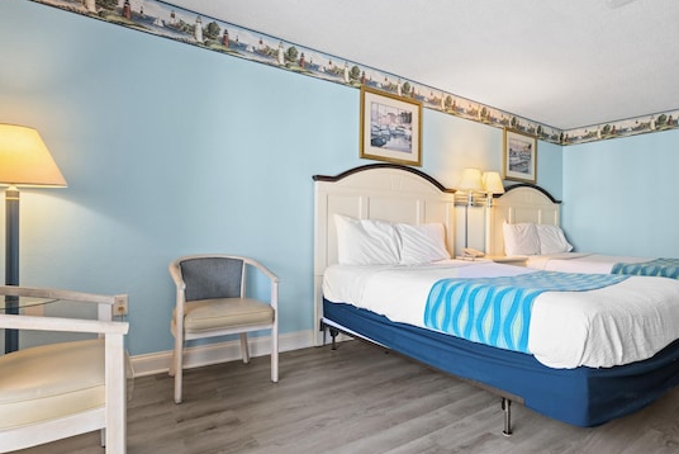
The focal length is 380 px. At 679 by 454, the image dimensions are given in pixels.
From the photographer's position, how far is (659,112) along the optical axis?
185 inches

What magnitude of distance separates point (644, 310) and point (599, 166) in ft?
14.8

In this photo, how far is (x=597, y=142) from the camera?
5.39 metres

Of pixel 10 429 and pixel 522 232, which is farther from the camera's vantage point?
pixel 522 232

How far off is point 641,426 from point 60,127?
3.65 metres

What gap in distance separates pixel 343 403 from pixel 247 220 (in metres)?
1.54

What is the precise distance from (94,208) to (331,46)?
7.17ft

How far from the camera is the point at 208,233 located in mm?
2880

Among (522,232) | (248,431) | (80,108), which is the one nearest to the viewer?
(248,431)

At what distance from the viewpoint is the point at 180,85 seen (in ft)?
9.09

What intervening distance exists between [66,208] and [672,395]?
387 cm

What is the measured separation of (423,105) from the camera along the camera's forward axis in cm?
408

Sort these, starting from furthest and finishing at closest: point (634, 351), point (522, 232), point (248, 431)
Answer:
1. point (522, 232)
2. point (248, 431)
3. point (634, 351)

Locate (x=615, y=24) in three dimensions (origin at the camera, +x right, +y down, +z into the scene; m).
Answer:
(2.03, -1.49, 2.69)

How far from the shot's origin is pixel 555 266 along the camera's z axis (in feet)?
13.5

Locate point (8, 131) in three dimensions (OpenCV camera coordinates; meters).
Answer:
(-1.59, -0.46, 1.93)

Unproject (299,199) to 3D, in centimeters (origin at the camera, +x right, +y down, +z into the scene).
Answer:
(-33, -23, 326)

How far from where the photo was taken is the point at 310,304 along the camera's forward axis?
332cm

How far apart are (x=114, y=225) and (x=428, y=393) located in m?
2.26

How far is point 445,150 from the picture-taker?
169 inches

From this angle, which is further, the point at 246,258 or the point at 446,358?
the point at 246,258

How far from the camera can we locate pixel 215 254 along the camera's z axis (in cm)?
288

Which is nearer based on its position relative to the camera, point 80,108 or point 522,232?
point 80,108
